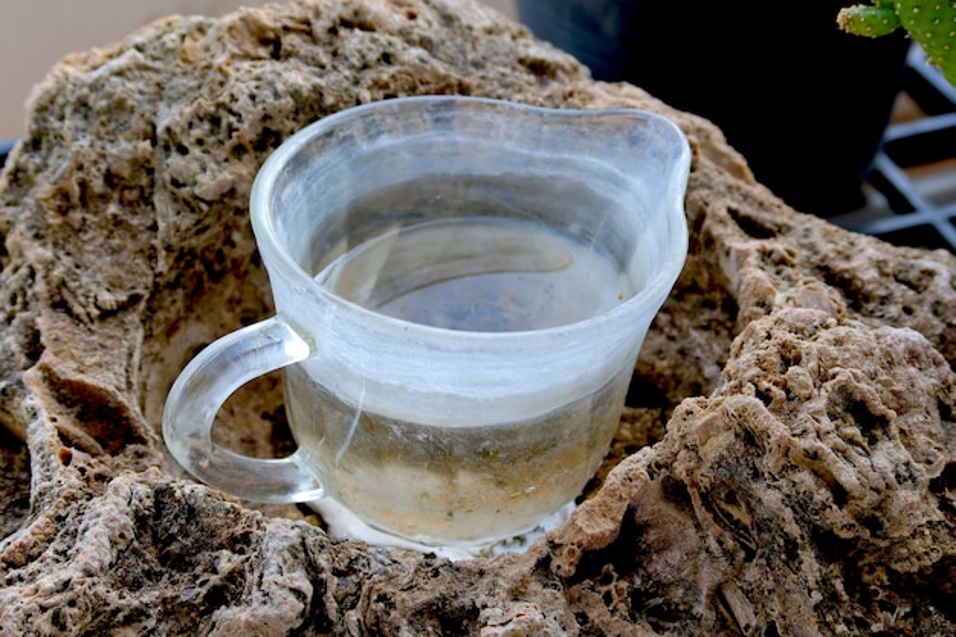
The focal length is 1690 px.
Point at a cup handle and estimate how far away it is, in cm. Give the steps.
Pixel: (211, 399)
Edge pixels: (229, 333), (245, 498)
Size in the image = √((245 − 229)² + (498 − 333)²) = 166 px
True size ≈ 3.2 cm
Depth = focal length × true size ÷ size in the image = 1690 × 3.2 ÷ 166 = 32.6 cm
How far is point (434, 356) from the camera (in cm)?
31.6
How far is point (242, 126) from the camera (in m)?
0.39
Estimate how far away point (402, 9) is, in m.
0.42
